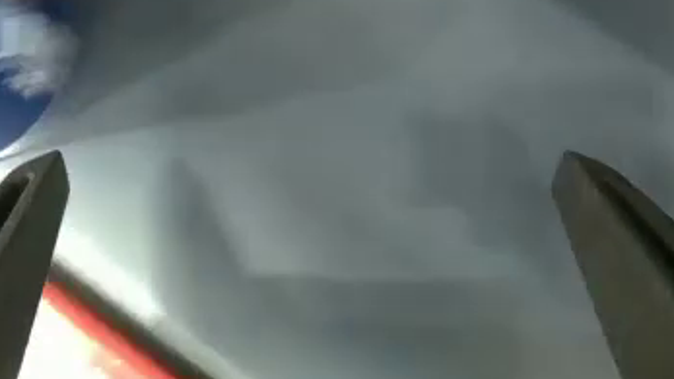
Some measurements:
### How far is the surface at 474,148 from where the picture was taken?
174 millimetres, roughly.

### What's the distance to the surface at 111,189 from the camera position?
That's 162 millimetres.

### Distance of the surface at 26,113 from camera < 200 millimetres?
Yes.

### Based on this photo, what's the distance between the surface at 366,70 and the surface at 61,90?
I get 84 millimetres.

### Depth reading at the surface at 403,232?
I'd say 167 millimetres.

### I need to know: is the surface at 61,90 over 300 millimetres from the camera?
No.

